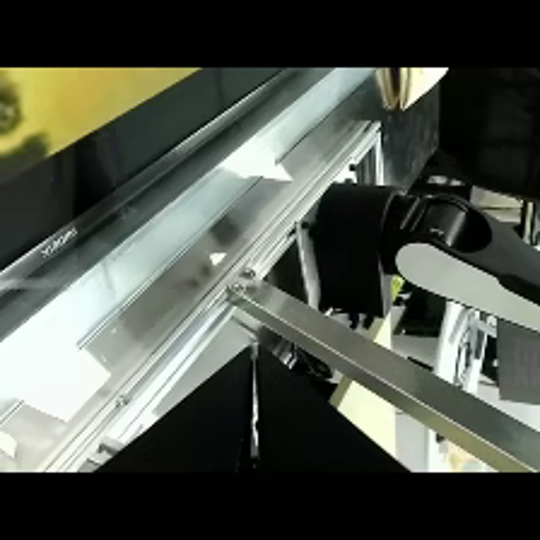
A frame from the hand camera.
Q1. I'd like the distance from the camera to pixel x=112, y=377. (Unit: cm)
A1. ~40.2cm

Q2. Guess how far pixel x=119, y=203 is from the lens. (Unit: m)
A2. ~0.389m

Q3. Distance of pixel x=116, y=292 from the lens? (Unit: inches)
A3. ~15.4in

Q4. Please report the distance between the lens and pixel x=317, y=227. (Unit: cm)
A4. ~60.2cm

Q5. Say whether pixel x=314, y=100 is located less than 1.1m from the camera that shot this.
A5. Yep

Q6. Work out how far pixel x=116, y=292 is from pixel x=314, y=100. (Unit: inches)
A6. ~12.7in

